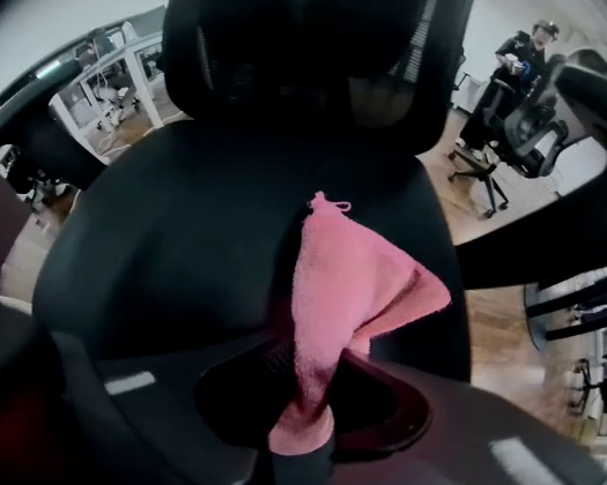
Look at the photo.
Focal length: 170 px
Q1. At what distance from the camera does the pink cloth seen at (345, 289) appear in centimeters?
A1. 9.7

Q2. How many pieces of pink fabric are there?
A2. Just one.

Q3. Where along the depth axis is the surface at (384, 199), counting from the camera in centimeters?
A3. 15.9

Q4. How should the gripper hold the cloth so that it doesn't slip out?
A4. Pinch a thick fold of the fabric firmly between the jaws and lift it slowly.

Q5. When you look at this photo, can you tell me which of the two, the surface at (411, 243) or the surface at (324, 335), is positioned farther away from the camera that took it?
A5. surface at (411, 243)

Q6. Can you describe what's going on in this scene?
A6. A wrist or hand-held camera looks down at the seat of a black office chair, with a pink cloth by the gripper. Behind it is an office with a wooden floor, white-framed desks and more chairs. A person in dark clothes and a cap stands in the background at the upper right.

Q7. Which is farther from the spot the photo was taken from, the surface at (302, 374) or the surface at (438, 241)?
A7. surface at (438, 241)

